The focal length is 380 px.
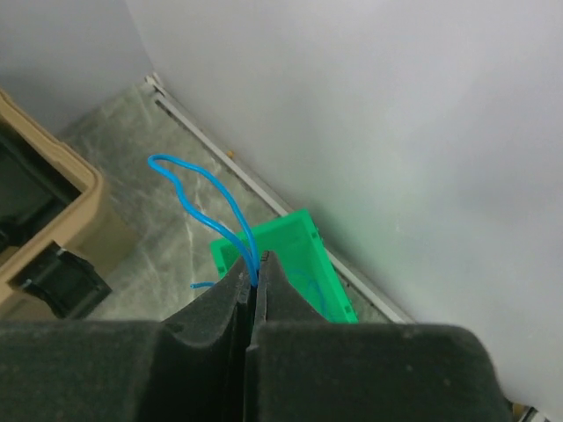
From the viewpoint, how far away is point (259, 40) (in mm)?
340

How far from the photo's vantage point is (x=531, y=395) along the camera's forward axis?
417 mm

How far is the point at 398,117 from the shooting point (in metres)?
0.276

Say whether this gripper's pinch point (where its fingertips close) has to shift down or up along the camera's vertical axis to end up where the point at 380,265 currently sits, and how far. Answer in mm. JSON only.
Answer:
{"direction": "down", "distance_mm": 48}

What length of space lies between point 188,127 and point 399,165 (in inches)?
15.11

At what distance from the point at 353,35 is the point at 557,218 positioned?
173 mm

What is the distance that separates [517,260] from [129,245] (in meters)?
0.427

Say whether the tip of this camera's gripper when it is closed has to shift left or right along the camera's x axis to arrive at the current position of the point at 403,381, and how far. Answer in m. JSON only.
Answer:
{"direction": "right", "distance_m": 0.018}

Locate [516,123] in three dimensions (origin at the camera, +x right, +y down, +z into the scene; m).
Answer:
(0.129, -0.048, 0.211)

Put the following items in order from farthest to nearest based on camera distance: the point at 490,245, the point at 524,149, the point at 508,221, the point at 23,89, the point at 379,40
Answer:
1. the point at 23,89
2. the point at 490,245
3. the point at 508,221
4. the point at 379,40
5. the point at 524,149

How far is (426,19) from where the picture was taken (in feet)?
0.684

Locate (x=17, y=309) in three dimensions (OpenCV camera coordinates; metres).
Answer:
(-0.240, 0.089, 0.338)

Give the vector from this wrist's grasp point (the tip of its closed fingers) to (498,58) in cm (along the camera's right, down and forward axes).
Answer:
(11.8, -9.5, 4.4)

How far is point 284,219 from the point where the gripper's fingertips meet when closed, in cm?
29.4

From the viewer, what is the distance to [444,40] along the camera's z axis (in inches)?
8.20

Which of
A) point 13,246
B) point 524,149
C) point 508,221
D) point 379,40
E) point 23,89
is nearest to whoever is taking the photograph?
point 524,149

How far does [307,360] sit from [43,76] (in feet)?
1.995

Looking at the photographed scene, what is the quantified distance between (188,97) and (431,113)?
42.8 centimetres

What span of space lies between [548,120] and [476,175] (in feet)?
0.219

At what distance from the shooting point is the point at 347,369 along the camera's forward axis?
0.031 meters

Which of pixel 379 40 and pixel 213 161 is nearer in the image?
pixel 379 40

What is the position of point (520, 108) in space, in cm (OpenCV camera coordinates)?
(12.7, -5.4, 20.3)

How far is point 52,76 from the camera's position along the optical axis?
517 millimetres

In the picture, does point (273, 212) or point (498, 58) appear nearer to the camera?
point (498, 58)

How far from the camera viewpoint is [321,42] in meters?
0.282

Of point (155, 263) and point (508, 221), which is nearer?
point (508, 221)

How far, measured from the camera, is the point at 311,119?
0.365 m
